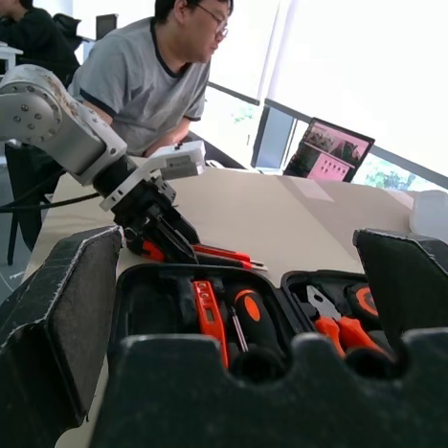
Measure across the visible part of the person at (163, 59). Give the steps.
True size: about 28.8 cm
Endpoints: (129, 24), (204, 100)
Size in pixels = sqrt((204 - 129)^2 + (100 - 24)^2) = 107 px
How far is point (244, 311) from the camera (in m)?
0.315
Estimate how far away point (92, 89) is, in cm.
87.5
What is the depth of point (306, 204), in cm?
67.1
